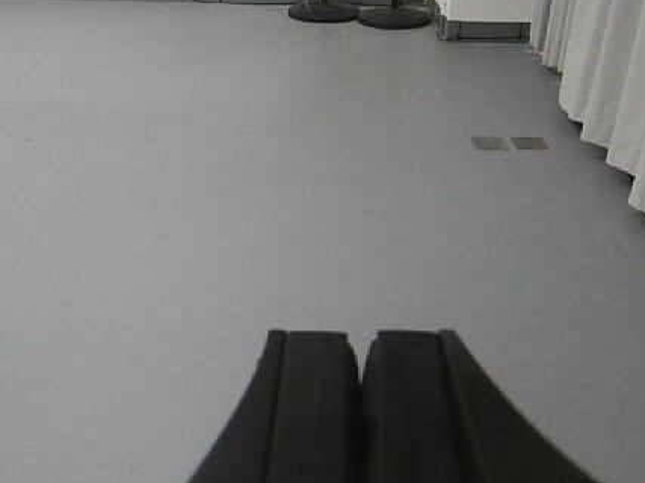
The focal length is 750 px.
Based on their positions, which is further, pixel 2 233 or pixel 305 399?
pixel 2 233

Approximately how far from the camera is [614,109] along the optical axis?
2245 mm

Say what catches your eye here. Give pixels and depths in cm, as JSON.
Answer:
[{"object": "floor plate", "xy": [509, 142], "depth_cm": 246.4}]

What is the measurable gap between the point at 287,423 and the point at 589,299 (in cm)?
168.6

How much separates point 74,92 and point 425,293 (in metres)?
1.78

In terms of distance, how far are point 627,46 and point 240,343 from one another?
146.6cm

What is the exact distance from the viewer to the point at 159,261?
1.84 m

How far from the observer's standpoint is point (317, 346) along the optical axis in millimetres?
137

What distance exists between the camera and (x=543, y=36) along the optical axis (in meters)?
3.24

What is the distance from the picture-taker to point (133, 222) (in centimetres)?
201.1

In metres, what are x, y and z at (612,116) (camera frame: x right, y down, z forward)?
(0.892, -0.383, 2.251)

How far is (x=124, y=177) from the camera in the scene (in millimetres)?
2242

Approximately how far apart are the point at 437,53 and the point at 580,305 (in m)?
1.96

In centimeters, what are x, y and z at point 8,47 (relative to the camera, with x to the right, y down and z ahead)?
(-138.1, -86.0, 335.7)

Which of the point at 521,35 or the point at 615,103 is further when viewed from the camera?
the point at 521,35

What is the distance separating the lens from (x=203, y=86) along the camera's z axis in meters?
2.94

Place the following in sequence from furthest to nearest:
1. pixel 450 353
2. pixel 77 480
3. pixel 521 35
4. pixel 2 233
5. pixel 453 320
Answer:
pixel 521 35 → pixel 2 233 → pixel 453 320 → pixel 77 480 → pixel 450 353

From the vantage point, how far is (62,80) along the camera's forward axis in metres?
2.98
